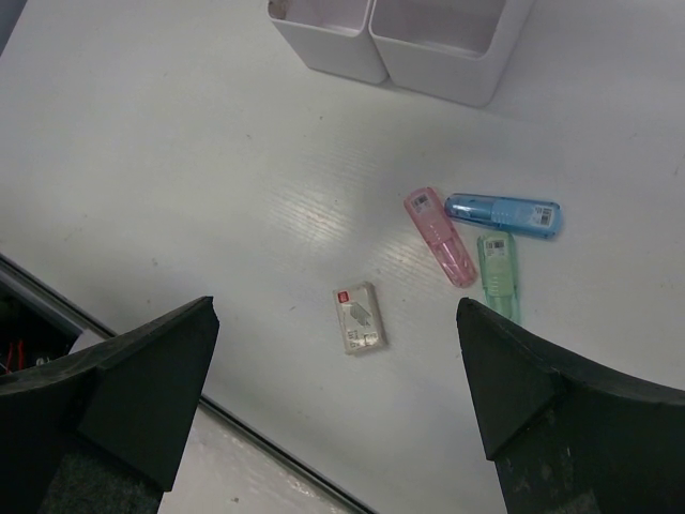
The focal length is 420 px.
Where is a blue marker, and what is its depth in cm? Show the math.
Pixel: (533, 218)
Endpoints: (445, 209), (561, 221)
Size in the image = sqrt((561 - 445)^2 + (221 - 209)^2) = 117 px
Real size ≈ 8.5 cm
Distance from the camera = focal length * real size / size in the image = 420 * 8.5 / 117 = 30.5 cm
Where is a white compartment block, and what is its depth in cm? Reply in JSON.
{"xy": [436, 58], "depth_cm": 30.3}
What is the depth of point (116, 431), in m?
0.088
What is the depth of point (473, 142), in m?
0.345
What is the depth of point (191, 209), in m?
0.423
